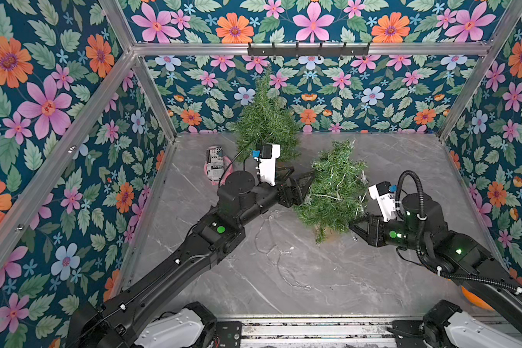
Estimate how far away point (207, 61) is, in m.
1.002
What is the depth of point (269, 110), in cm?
82.8
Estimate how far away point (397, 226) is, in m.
0.624
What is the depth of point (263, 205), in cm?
60.8
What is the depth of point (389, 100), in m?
1.138
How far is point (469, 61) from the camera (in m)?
1.002
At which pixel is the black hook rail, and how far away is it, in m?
(320, 51), 0.933 m
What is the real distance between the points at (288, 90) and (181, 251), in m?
0.761
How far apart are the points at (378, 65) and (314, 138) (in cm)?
39.1
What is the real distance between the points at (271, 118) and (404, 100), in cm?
60.7
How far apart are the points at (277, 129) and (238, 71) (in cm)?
34.2
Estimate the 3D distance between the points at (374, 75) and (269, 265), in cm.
76.0
